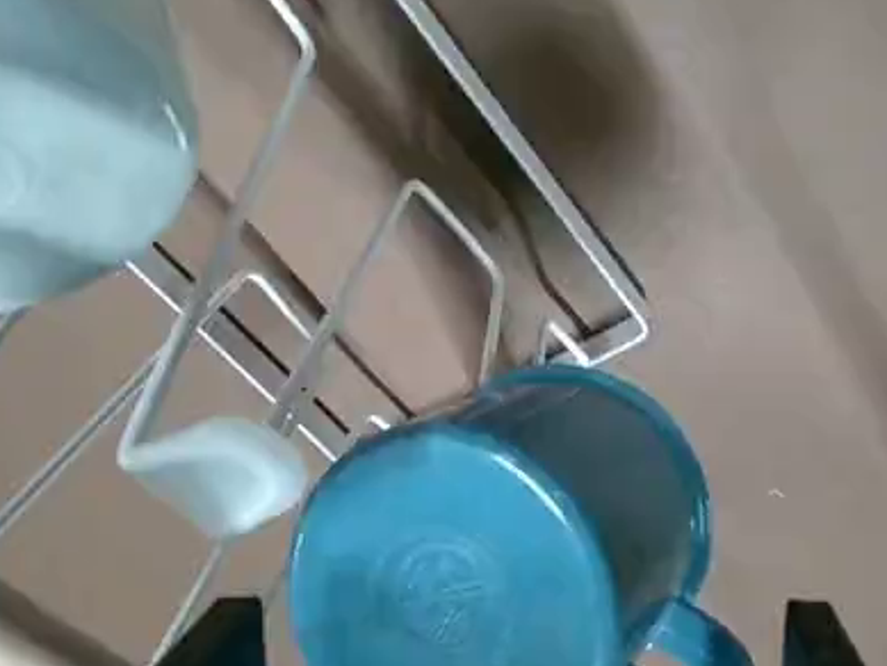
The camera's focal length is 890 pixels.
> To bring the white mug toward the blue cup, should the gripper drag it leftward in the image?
no
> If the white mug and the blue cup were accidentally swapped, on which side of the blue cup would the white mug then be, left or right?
right
